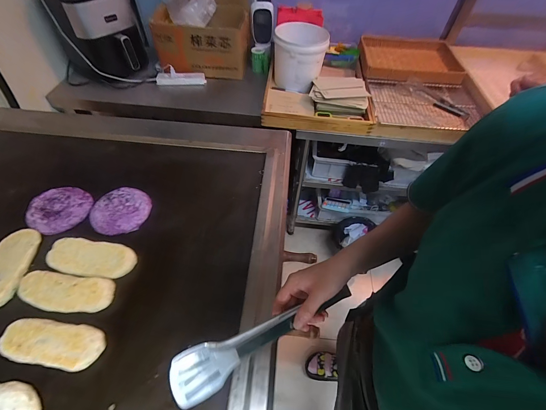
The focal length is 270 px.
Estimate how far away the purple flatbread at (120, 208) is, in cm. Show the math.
Edge pixels: (90, 211), (151, 211)
Real span ≈ 13.0 cm
Span in pixels = 151 − 90 = 61 px
Distance = focal length × real span / span in pixels = 270 × 13.0 / 61 = 57.5 cm
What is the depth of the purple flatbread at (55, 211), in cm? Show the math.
Edge pixels: (25, 222), (93, 197)
Real span ≈ 15.2 cm
Span in pixels = √((93 − 25)² + (222 − 197)²) = 72 px
Distance = focal length × real span / span in pixels = 270 × 15.2 / 72 = 57.0 cm
